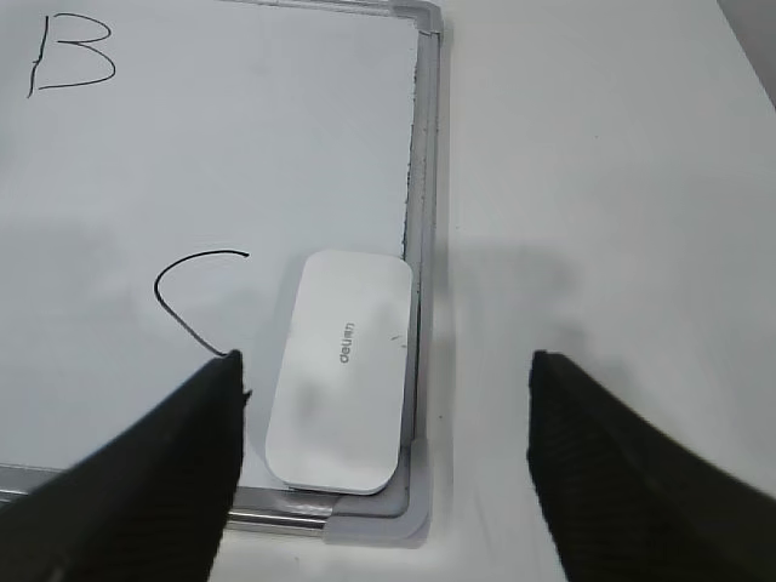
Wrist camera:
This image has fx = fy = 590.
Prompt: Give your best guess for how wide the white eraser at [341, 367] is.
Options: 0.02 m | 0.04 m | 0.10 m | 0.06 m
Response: 0.06 m

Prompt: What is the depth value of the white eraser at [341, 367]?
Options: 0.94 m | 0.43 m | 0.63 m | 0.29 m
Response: 0.29 m

